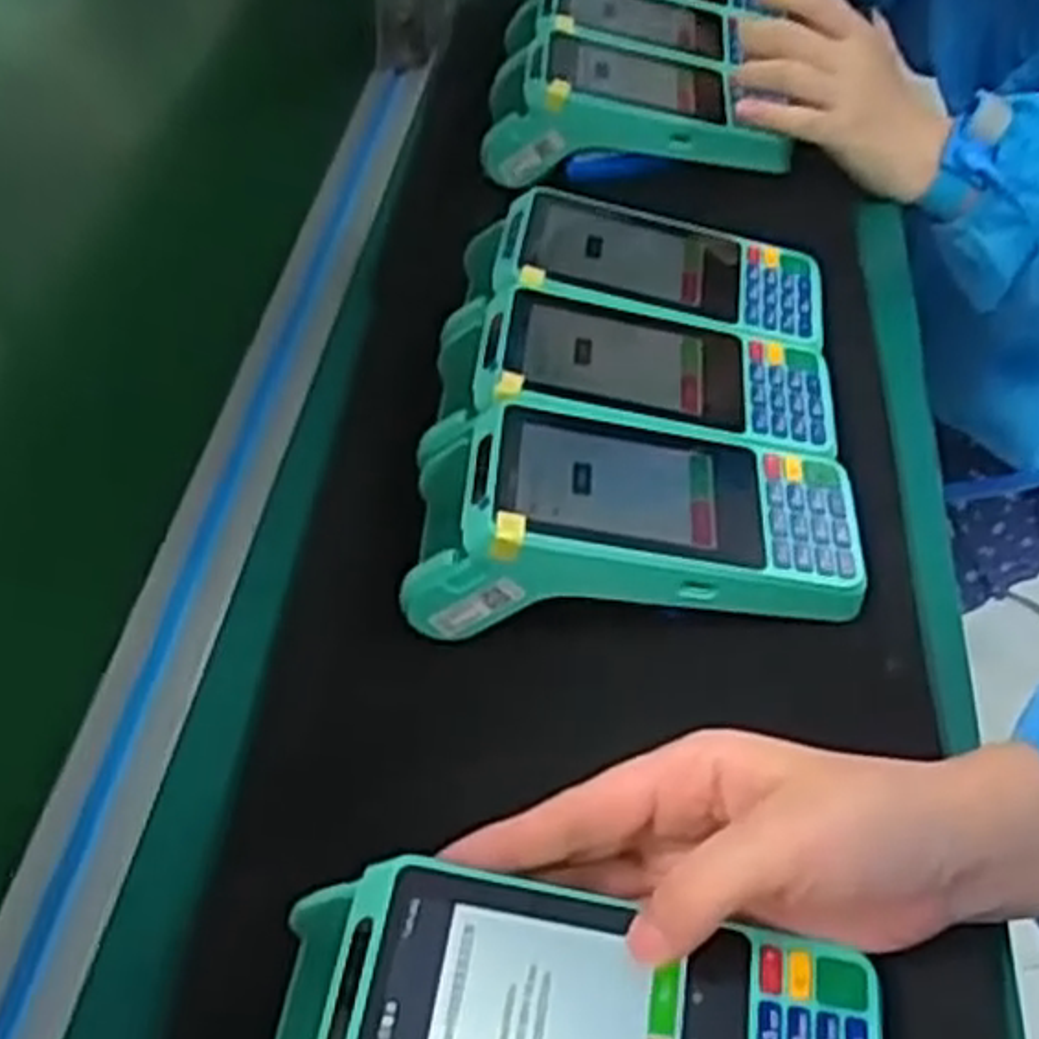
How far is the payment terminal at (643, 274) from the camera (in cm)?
58.7
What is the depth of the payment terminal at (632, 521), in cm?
47.9
